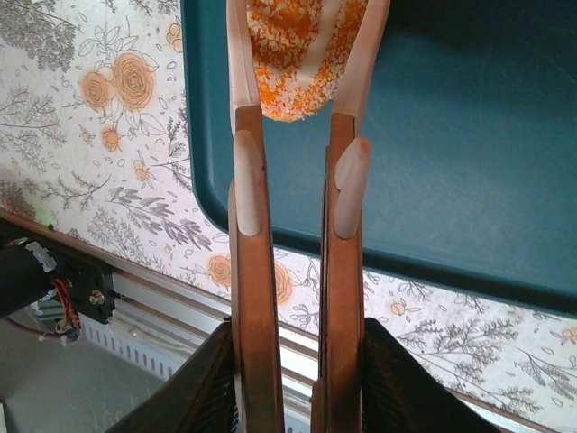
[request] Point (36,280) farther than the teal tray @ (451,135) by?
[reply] about 16.2 cm
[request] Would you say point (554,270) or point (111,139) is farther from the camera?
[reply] point (111,139)
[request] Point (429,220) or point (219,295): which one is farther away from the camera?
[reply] point (219,295)
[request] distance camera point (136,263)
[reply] about 32.6 cm
